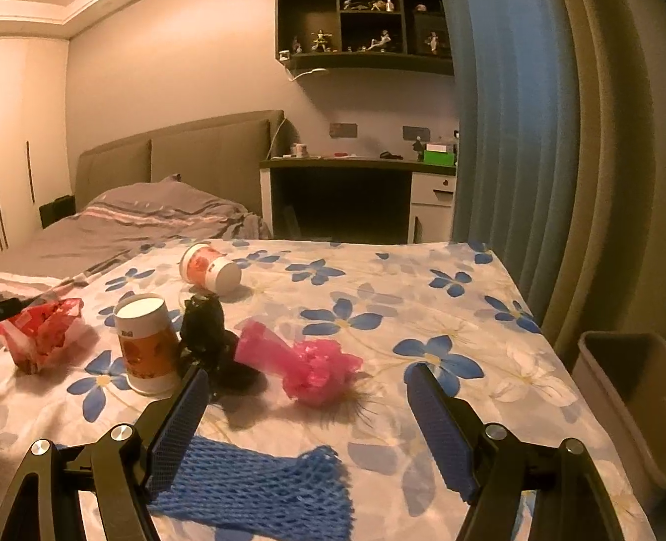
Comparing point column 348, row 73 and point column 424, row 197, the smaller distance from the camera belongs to point column 424, row 197.
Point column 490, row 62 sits 744 mm from the camera.
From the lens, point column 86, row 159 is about 1808 mm away.
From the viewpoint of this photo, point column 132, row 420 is 205 mm away.
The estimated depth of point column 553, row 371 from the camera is 270 mm.
